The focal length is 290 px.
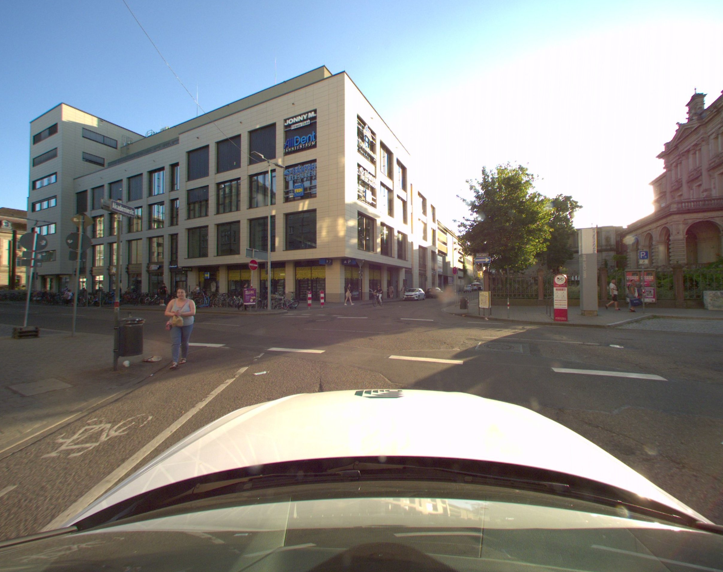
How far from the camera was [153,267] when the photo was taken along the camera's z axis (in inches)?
1521

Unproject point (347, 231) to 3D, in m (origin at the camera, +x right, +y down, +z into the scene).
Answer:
(-1.12, -4.41, 24.01)

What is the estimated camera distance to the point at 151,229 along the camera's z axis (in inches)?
1589

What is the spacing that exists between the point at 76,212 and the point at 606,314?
69.9m

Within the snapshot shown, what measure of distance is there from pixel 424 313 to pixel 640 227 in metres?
32.5

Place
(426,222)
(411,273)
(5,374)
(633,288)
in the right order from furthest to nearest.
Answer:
(426,222) > (411,273) > (633,288) > (5,374)

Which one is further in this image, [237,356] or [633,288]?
[633,288]

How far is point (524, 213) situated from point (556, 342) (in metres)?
15.4

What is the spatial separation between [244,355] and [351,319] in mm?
7595

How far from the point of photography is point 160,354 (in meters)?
7.53

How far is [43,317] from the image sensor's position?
18.5m

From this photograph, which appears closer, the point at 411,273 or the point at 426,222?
the point at 411,273

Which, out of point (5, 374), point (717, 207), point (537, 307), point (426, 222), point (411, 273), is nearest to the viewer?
point (5, 374)

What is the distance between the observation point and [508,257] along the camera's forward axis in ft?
62.6

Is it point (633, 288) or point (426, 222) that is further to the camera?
point (426, 222)

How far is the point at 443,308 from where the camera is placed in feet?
72.2

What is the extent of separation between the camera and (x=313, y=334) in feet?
31.7

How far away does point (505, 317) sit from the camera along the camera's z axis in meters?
14.7

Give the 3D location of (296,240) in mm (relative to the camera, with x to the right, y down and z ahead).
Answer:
(-12023, -8355, 54723)

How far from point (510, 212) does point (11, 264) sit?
402ft

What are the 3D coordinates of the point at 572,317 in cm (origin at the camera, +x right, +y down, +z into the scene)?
(1057, 154, 1411)

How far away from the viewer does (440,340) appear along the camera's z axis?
323 inches

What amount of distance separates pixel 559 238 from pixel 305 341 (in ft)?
216
